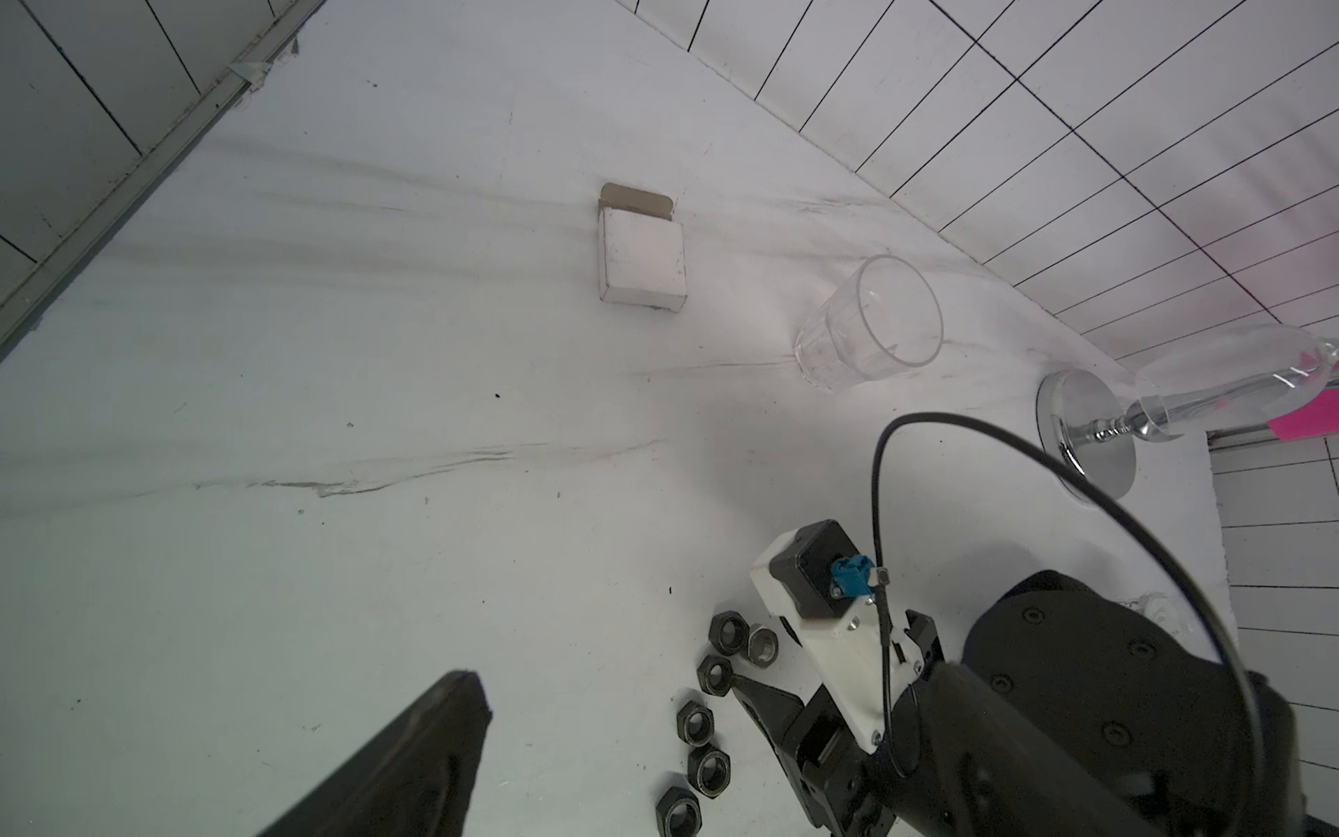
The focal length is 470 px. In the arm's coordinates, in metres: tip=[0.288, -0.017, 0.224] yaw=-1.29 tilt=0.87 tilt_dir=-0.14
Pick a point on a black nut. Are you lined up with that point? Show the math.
Black nut: pixel (676, 809)
Where the gripper would land if lowered straight down: (531, 615)
Gap right in the image: about 0.093 m
Gap up in the image: about -0.104 m
Image right, in the arm's axes = (cos(yaw), sin(yaw)) = (cos(-1.29), sin(-1.29)) = (0.277, -0.961)
Image up, in the arm's axes = (-sin(yaw), cos(yaw)) = (0.961, 0.277)
Move = gap right * image right + gap up * image up = 0.093 * (0.277, -0.961) + (-0.104) * (0.961, 0.277) = (-0.074, -0.118) m
New position = tip + move = (0.288, -0.017) + (-0.074, -0.118) = (0.214, -0.135) m
Distance to move = sqrt((-0.074)^2 + (-0.118)^2) = 0.139 m
Lined up (within 0.02 m)? 0.139 >= 0.02, so no
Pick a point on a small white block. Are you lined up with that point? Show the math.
Small white block: pixel (639, 239)
Where the gripper would land if lowered straight down: (531, 615)
Gap right in the image: about 0.051 m
Gap up in the image: about 0.241 m
Image right, in the arm's axes = (cos(yaw), sin(yaw)) = (cos(-1.29), sin(-1.29)) = (0.277, -0.961)
Image up, in the arm's axes = (-sin(yaw), cos(yaw)) = (0.961, 0.277)
Move = gap right * image right + gap up * image up = 0.051 * (0.277, -0.961) + 0.241 * (0.961, 0.277) = (0.246, 0.018) m
New position = tip + move = (0.288, -0.017) + (0.246, 0.018) = (0.534, 0.001) m
Distance to move = sqrt(0.246^2 + 0.018^2) = 0.247 m
Lined up (within 0.02 m)? 0.247 >= 0.02, so no
